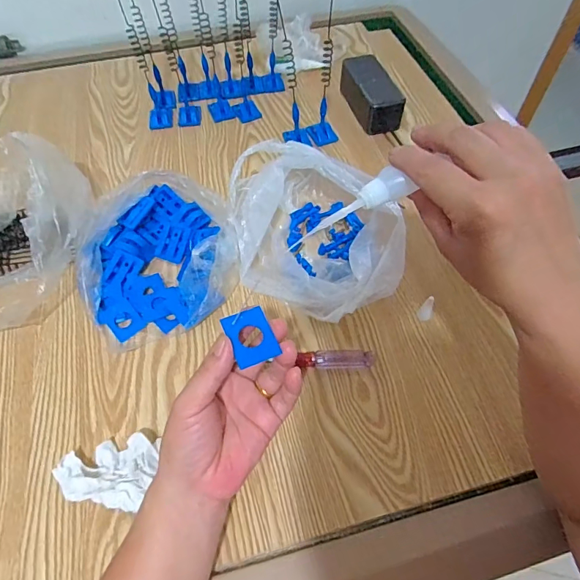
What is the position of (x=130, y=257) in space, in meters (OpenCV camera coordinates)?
(-0.182, -0.037, 0.478)

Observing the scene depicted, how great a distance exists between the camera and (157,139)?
0.63 m

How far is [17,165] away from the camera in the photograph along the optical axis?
19.51 inches

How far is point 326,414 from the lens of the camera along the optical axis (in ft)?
1.29

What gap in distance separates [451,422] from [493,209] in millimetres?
245

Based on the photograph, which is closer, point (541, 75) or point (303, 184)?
point (303, 184)

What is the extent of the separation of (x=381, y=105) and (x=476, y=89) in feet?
0.78

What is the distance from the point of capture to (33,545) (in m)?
0.34

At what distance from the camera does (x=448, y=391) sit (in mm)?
406

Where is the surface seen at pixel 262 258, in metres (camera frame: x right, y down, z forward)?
(-0.032, -0.036, 0.481)

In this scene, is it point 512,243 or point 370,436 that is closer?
point 512,243

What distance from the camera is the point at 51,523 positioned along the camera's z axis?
0.35m

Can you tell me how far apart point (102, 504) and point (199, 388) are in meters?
0.17

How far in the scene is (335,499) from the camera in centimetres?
35.6

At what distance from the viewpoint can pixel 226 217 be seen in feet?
1.64

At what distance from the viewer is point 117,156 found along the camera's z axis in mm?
606

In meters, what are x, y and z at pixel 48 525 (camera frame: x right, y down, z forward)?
(-0.202, 0.197, 0.350)

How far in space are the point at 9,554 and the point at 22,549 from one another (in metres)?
0.01

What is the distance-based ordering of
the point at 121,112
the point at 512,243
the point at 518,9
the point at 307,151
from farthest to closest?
1. the point at 518,9
2. the point at 121,112
3. the point at 307,151
4. the point at 512,243

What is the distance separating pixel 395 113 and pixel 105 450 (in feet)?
1.81

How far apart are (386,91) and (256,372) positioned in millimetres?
468

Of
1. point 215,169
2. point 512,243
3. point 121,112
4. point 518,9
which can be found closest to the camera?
point 512,243

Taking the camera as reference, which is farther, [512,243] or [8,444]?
[8,444]
